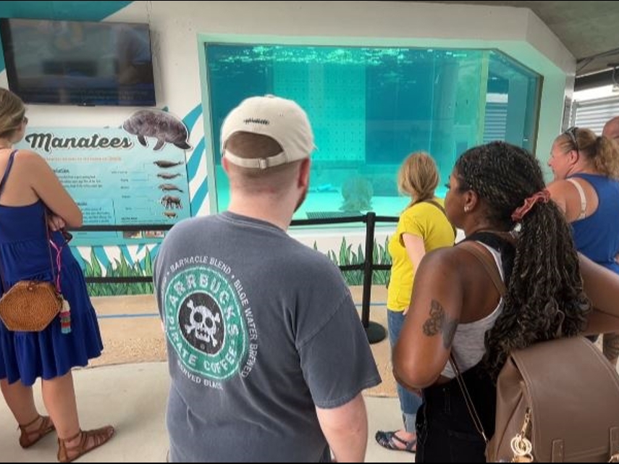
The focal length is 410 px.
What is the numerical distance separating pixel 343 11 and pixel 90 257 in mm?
3302

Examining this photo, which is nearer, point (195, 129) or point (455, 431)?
point (455, 431)

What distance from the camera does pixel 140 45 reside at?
3.49 m

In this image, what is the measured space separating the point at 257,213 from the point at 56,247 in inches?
51.3

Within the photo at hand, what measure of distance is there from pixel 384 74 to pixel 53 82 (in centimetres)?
374

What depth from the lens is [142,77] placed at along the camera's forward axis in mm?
3566

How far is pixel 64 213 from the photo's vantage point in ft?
5.66

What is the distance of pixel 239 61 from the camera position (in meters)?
4.96

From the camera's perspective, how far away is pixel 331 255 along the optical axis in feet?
14.3

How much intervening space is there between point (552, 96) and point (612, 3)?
3439 mm

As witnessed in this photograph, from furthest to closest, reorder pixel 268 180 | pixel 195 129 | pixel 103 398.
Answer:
1. pixel 195 129
2. pixel 103 398
3. pixel 268 180

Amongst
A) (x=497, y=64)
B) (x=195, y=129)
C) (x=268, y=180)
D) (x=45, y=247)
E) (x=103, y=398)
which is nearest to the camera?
(x=268, y=180)

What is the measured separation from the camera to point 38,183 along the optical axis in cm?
163

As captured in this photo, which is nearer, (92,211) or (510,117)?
(92,211)

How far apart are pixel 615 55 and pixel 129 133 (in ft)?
21.5

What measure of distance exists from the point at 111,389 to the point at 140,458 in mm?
779

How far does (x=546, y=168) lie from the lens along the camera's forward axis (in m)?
5.49

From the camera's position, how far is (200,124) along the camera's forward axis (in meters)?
3.79

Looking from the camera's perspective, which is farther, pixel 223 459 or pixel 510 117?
pixel 510 117

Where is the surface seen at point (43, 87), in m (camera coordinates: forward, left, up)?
(3.51, 2.17, 1.18)

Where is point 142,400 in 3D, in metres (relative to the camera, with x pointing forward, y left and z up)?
(2.46, 0.97, -0.99)

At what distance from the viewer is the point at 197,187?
13.0 ft

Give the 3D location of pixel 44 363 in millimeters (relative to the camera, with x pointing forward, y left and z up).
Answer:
(1795, 1109, -551)
